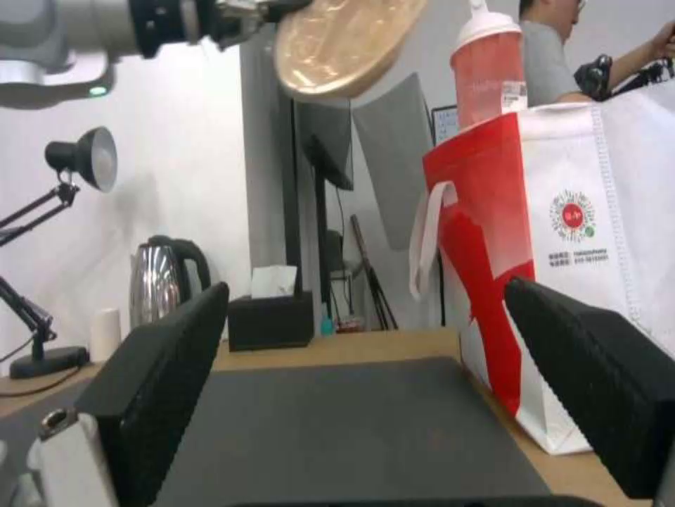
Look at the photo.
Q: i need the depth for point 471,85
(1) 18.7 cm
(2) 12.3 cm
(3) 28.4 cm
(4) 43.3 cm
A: 4
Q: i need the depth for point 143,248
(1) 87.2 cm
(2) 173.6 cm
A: 1
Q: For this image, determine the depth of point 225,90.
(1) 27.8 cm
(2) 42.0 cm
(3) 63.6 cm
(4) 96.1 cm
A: 4
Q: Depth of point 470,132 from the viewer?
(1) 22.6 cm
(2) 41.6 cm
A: 2
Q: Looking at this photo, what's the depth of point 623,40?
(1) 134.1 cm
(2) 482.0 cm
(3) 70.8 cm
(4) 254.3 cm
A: 4
